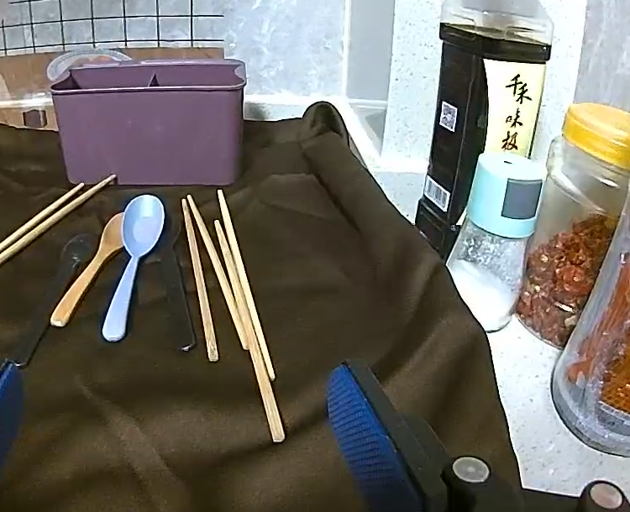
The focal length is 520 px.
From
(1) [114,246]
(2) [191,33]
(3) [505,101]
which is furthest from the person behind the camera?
(2) [191,33]

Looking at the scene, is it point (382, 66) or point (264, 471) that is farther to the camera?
point (382, 66)

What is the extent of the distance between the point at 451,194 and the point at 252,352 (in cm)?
20.3

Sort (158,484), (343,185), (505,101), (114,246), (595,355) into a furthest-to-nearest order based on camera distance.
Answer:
(343,185), (114,246), (505,101), (595,355), (158,484)

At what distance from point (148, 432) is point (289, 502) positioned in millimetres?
83

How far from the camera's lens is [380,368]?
0.305 metres

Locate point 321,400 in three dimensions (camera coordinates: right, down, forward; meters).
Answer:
(0.006, 0.082, 0.287)

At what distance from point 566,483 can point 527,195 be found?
17.7 cm

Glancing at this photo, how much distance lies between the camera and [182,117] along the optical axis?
0.458 metres

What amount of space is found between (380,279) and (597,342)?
16.8 cm

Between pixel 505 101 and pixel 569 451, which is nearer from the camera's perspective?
pixel 569 451

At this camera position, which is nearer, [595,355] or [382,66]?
[595,355]

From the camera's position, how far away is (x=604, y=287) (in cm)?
27.5

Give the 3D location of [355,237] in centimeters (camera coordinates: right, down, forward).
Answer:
(3.4, -1.5, 42.9)

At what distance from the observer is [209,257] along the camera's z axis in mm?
396

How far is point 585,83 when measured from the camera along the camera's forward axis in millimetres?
485

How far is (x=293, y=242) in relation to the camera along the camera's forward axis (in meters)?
0.428

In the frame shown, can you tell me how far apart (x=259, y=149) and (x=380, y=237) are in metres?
0.233

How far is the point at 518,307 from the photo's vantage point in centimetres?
37.9

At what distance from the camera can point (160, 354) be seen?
30.4 cm

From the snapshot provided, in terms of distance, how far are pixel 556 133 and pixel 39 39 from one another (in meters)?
0.602

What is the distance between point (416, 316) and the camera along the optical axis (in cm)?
32.9

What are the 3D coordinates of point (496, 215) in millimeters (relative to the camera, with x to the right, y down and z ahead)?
(121, -25, 325)
